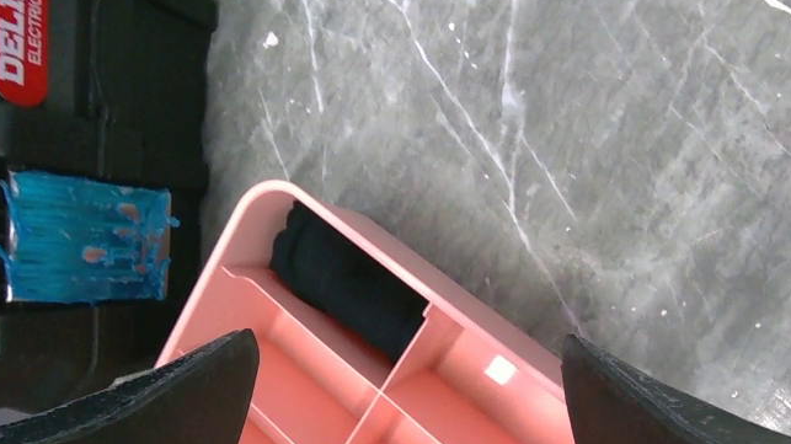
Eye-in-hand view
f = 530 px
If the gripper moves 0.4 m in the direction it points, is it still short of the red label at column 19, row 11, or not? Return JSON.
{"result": false}

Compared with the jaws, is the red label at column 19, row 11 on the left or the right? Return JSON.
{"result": "left"}

